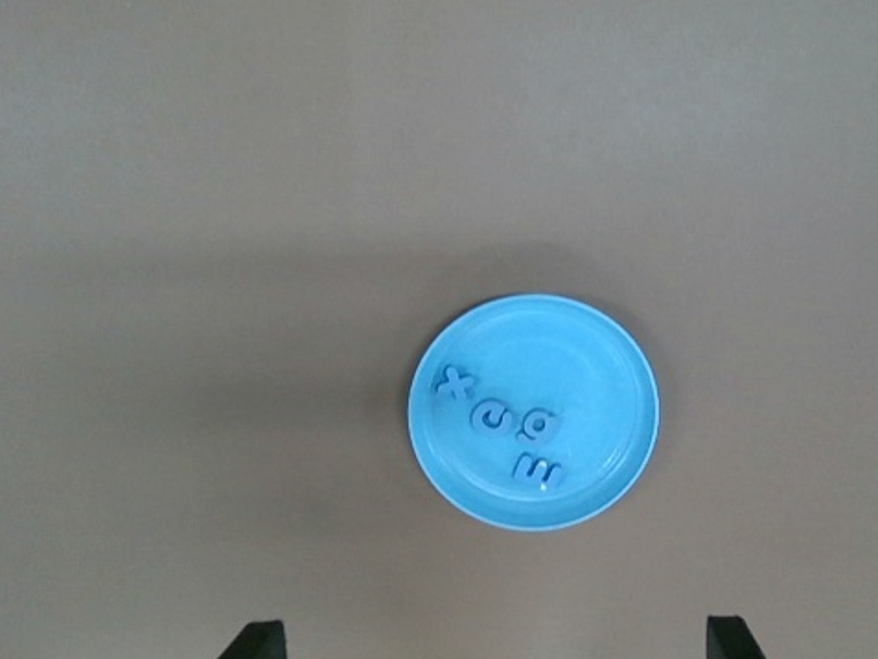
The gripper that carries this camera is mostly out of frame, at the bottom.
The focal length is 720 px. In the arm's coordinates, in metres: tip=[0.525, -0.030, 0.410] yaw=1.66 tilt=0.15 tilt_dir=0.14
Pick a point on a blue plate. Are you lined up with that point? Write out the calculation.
Blue plate: at (532, 396)
Where the gripper would land: (519, 310)
Gap right in the image ≈ 0.010 m
Gap up in the image ≈ -0.073 m
Image right, in the arm's axes = (cos(yaw), sin(yaw)) = (cos(1.66), sin(1.66)) = (-0.089, 0.996)
Image up, in the arm's axes = (-sin(yaw), cos(yaw)) = (-0.996, -0.089)
Move = gap right × image right + gap up × image up = 0.010 × (-0.089, 0.996) + (-0.073) × (-0.996, -0.089) = (0.072, 0.016) m
Goal = tip + move = (0.525, -0.030) + (0.072, 0.016) = (0.597, -0.014) m
Length of the move = √(0.072² + 0.016²) = 0.074 m
Lined up (within 0.02 m)? 0.074 ≥ 0.02, so no
